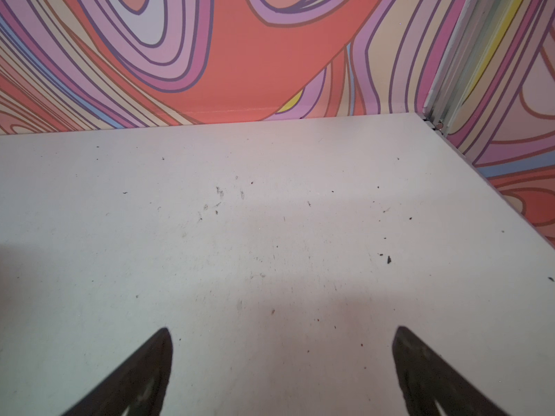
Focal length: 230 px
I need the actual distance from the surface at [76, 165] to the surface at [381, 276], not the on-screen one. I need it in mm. 396 millimetres
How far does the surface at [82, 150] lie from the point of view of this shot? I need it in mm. 351 millimetres
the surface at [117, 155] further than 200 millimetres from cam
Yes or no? yes
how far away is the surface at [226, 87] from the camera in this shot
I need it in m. 0.387 metres
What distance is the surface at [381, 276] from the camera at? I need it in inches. 7.6 inches
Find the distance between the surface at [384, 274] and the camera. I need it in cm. 19.5 centimetres
